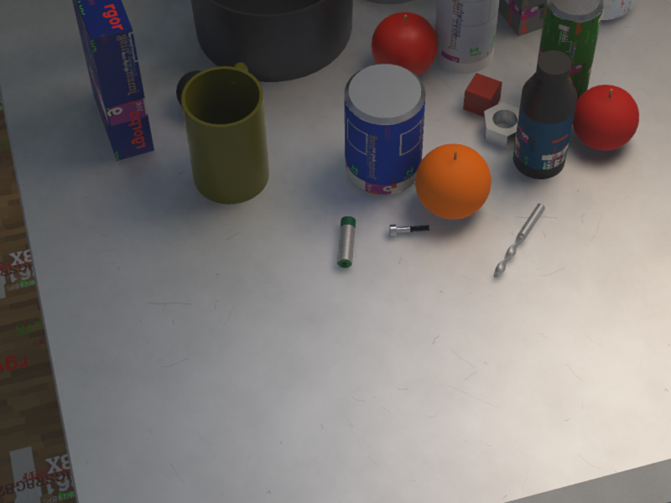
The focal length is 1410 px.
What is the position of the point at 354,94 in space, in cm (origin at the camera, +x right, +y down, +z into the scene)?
(1.7, -14.3, 128.0)

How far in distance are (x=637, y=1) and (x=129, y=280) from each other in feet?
2.041

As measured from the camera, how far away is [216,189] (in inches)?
52.45

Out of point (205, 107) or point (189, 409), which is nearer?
point (189, 409)

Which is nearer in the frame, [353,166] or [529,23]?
[353,166]

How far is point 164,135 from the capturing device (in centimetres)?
139.9

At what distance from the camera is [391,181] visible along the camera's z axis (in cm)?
133.1

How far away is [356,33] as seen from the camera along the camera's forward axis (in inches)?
58.22

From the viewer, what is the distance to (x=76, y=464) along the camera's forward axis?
1.186m

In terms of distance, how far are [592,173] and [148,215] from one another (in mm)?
428

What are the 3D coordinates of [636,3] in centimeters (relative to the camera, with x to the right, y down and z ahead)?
(31.9, -26.3, 149.9)

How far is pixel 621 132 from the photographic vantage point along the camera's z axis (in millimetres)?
1341

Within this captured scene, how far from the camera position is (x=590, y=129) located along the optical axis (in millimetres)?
1344

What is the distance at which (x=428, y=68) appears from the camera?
55.95 inches

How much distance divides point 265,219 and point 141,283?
13.4 cm

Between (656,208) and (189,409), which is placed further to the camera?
(656,208)

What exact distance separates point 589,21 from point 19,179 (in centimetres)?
56.3
